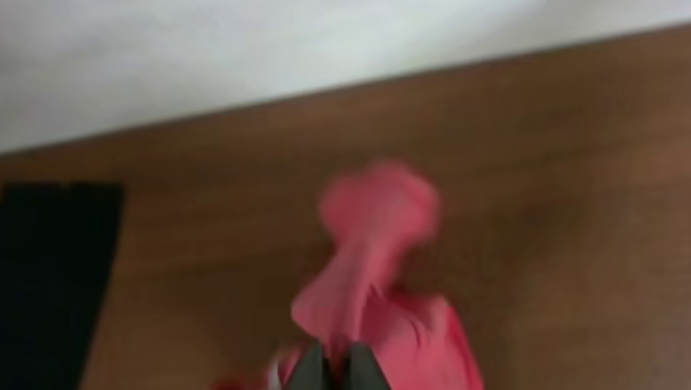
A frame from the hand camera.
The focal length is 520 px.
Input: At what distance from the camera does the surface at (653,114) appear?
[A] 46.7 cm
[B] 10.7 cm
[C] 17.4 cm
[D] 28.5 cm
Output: A
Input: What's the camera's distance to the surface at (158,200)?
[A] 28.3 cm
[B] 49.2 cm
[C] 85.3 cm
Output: B
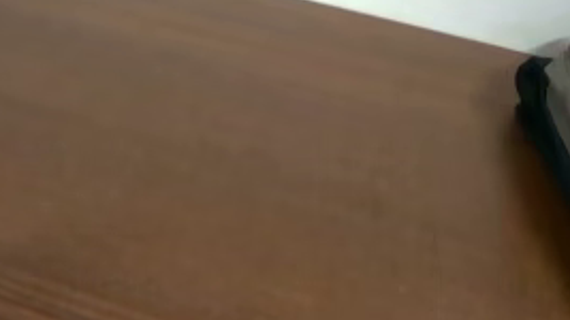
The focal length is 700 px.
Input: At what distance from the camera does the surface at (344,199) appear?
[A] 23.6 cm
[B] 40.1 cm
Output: B
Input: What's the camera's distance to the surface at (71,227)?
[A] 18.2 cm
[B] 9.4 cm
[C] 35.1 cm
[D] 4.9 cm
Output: C
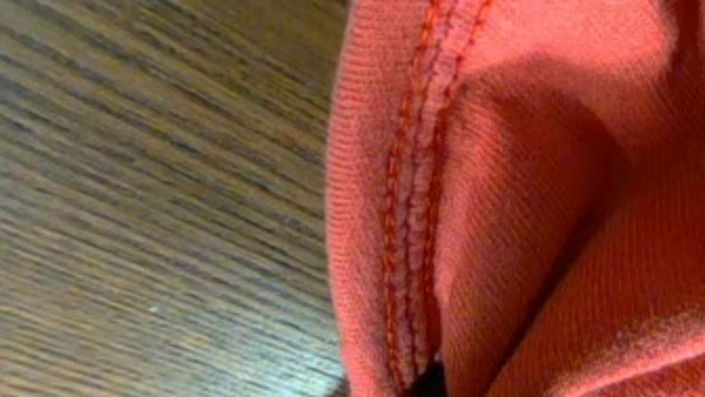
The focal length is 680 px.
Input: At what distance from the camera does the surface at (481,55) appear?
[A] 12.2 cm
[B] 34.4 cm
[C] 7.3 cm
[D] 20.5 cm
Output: C
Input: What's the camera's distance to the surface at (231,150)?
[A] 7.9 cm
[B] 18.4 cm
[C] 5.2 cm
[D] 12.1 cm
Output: A
